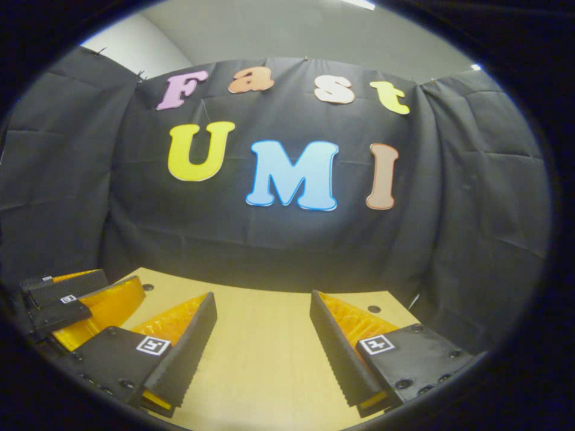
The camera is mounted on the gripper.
Q: Let me know the depth of the point at <229, 173>.
A: 73.9 cm
Q: Let me know the depth of the point at <308, 365>.
A: 33.2 cm
Q: Let me know the depth of the point at <227, 246>.
A: 76.0 cm
